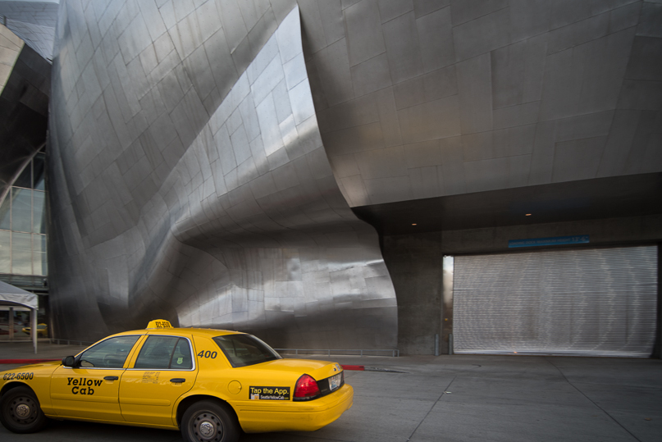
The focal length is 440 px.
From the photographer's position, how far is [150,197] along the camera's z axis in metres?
16.5

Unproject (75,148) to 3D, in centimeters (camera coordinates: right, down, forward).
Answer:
(-1133, -319, 1911)

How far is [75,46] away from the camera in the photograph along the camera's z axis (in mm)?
17494

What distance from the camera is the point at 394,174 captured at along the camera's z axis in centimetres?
1287

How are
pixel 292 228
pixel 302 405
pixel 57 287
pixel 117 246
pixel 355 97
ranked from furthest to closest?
pixel 57 287 → pixel 117 246 → pixel 292 228 → pixel 355 97 → pixel 302 405

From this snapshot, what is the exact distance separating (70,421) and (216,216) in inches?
333

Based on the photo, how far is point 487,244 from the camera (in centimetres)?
1758

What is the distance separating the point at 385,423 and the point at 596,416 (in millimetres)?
3136

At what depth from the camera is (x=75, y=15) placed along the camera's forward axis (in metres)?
17.2

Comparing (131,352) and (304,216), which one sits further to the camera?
(304,216)

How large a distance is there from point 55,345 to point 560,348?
24.6 meters

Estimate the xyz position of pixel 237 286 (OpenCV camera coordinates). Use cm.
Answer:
(-345, 241, 1604)

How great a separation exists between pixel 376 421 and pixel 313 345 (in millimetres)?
9586

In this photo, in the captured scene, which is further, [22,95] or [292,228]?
[22,95]

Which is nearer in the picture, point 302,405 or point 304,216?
point 302,405

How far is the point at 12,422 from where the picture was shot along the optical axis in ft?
17.5

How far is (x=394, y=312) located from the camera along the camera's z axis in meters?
14.6

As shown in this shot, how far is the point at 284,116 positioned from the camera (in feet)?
37.0

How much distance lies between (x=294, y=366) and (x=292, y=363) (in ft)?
0.62

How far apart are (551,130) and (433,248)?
824 cm

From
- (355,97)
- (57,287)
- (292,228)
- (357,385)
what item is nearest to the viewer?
(357,385)

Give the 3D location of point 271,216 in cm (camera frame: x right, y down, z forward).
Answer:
(-182, -15, 1321)

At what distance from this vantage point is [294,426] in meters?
4.39
